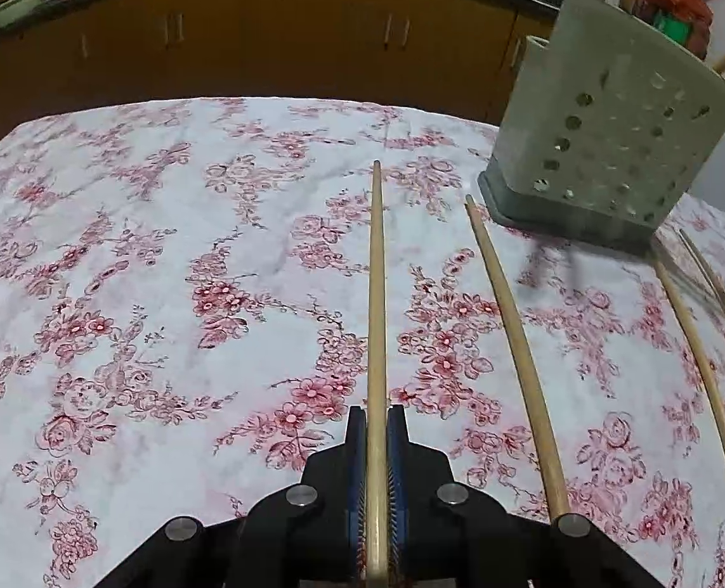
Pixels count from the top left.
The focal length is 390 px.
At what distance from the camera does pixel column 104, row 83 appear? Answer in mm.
1103 millimeters
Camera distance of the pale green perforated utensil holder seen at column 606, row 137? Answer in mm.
168 millimeters
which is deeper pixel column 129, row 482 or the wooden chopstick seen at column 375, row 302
The wooden chopstick seen at column 375, row 302
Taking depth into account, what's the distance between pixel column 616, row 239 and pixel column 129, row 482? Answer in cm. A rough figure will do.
29 centimeters
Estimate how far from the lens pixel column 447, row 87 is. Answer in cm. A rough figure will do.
121 centimeters
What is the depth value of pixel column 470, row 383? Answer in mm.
144 millimeters
